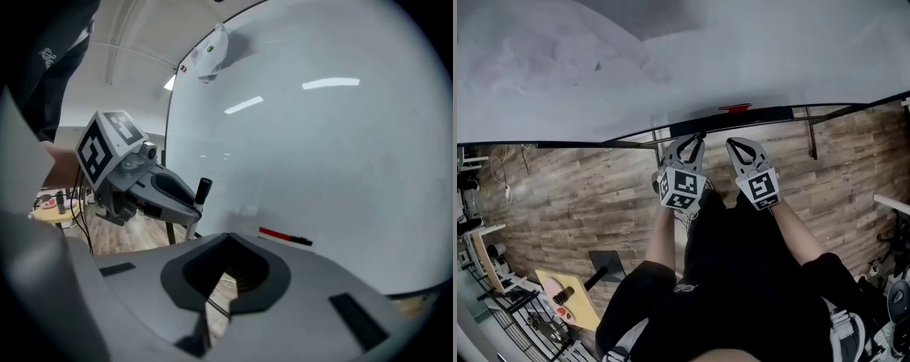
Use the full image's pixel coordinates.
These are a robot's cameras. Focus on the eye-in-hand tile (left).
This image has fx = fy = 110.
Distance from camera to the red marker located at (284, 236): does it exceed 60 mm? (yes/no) Yes
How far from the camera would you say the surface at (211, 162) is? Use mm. 255
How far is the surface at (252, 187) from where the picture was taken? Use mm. 190
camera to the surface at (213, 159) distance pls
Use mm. 251
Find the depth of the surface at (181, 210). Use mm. 130
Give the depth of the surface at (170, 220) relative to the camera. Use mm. 127
